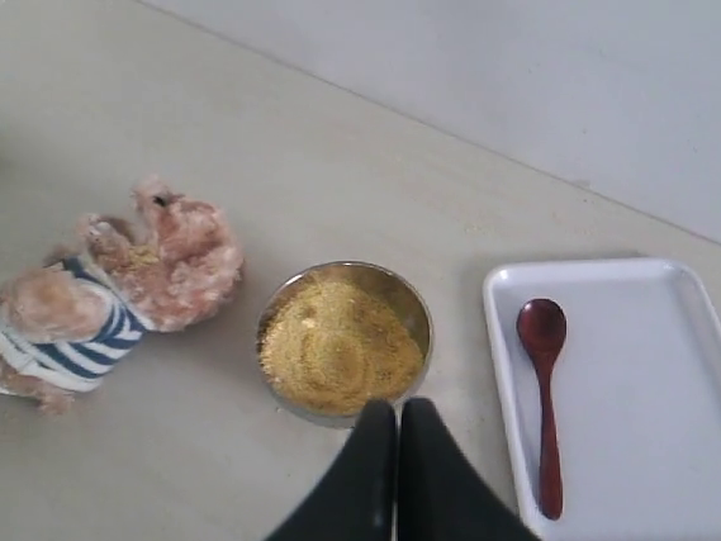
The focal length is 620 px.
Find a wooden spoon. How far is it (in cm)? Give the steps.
Pixel: (541, 319)
Endpoints: (541, 299), (541, 511)
Apparent size = 511 − 299 = 212 px
Actual size ≈ 17.5 cm
Distance from the camera = focal length × actual size ÷ apparent size = 620 × 17.5 ÷ 212 = 51.2 cm
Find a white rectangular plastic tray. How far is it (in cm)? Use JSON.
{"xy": [674, 480], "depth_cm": 46.8}
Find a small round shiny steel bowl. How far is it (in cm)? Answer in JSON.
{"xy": [373, 279], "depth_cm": 51.3}
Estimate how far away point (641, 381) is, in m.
0.52
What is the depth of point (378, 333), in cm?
50.4
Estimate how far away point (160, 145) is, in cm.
70.4
